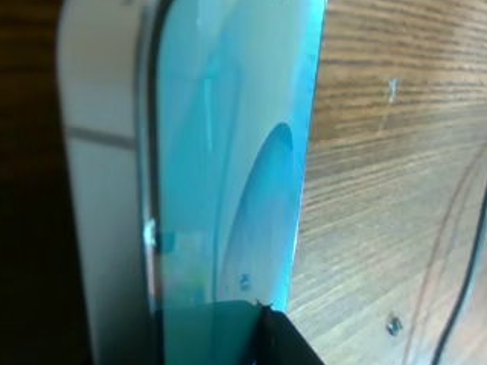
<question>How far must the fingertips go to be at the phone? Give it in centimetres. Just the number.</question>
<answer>6.6</answer>
